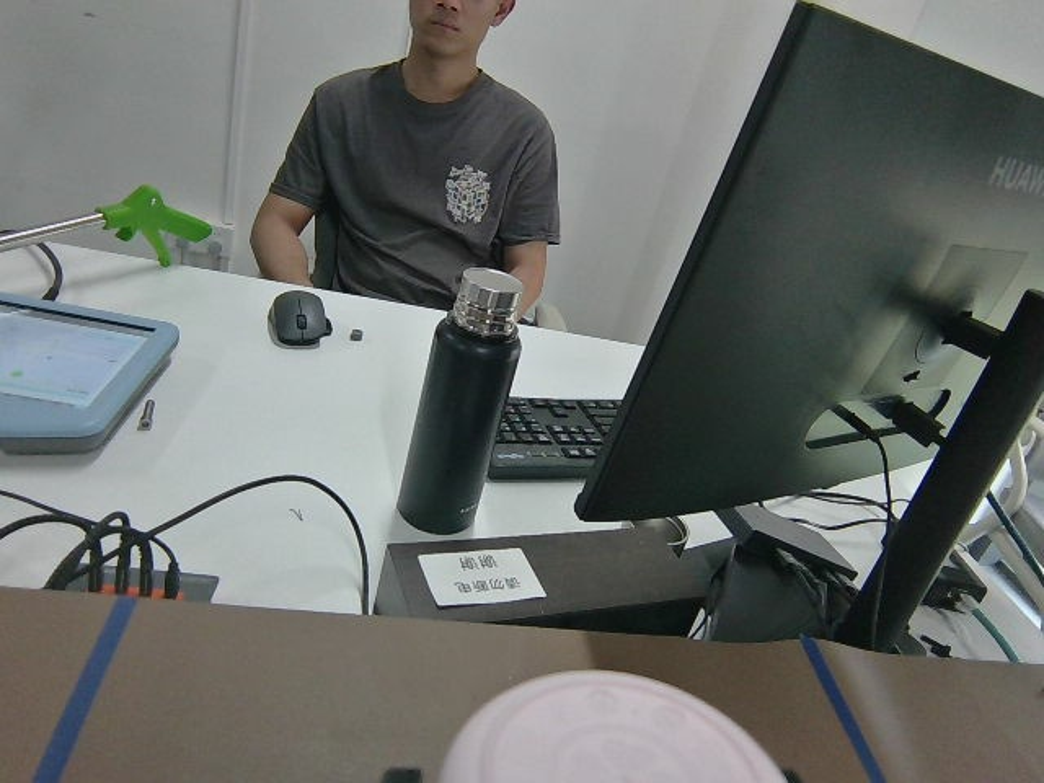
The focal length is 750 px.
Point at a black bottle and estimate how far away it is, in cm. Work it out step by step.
Location: (459, 408)
Opposite edges: (420, 392), (503, 410)
Apparent size = sqrt((503 - 420)^2 + (410 - 392)^2) = 85 px
True size: about 6.8 cm
Depth = focal length * true size / apparent size = 750 * 6.8 / 85 = 60.0 cm
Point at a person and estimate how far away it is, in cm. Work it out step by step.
Location: (416, 180)
Opposite edges: (290, 140), (557, 161)
Apparent size = sqrt((557 - 290)^2 + (161 - 140)^2) = 268 px
True size: about 49.0 cm
Depth = focal length * true size / apparent size = 750 * 49.0 / 268 = 137.1 cm
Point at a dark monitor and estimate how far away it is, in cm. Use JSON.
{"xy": [816, 278], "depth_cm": 44.5}
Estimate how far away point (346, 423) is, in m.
0.767
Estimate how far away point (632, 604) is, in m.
0.533
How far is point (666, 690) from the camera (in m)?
0.214
